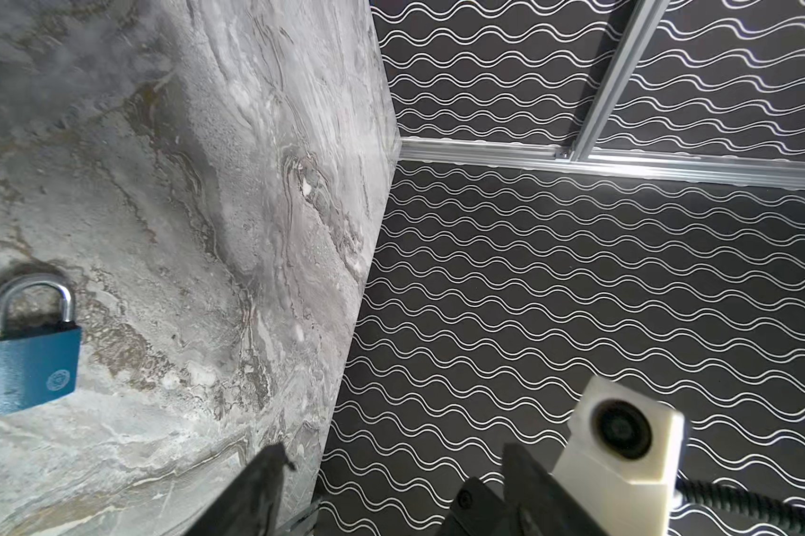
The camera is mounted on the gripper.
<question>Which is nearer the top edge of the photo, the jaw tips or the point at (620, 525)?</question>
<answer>The jaw tips.</answer>
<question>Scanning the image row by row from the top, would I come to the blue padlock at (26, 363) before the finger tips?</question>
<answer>Yes.</answer>
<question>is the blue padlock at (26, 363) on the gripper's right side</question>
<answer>No.</answer>
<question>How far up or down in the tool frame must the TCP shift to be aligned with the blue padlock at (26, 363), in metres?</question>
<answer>Down by 0.022 metres.</answer>
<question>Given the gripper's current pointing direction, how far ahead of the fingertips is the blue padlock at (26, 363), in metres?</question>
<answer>Roughly 0.060 metres.</answer>
